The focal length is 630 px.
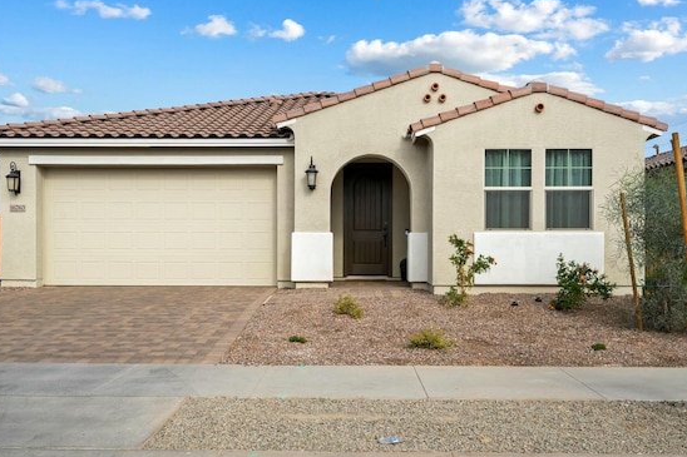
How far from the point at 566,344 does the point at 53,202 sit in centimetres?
1140

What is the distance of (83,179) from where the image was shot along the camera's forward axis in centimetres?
1426

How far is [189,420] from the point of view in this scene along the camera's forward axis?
5.40 meters

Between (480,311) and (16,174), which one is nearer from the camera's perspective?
(480,311)

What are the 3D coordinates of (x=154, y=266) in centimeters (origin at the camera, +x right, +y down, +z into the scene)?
(-428, 85, 1421)

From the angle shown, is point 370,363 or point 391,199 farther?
point 391,199

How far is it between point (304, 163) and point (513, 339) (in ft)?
20.9

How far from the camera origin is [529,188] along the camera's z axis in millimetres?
12386

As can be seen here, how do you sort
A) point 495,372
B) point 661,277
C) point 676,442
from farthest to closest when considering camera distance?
point 661,277 → point 495,372 → point 676,442

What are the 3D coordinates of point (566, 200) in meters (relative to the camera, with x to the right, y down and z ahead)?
(4.41, -0.55, 12.41)

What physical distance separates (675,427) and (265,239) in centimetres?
1009

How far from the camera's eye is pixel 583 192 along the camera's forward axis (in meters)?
12.4

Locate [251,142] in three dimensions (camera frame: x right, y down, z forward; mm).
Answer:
(-1986, -1865, 13527)

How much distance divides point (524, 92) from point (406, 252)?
425cm

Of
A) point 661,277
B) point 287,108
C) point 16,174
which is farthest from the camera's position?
point 287,108

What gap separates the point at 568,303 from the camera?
10595mm

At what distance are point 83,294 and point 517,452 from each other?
34.6 ft

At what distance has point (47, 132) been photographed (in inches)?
544

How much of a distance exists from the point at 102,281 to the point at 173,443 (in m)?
10.3

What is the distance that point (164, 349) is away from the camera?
8111 millimetres

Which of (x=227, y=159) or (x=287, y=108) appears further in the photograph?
(x=287, y=108)

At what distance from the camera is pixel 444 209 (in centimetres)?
1242

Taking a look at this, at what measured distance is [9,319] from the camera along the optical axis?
10.1 meters
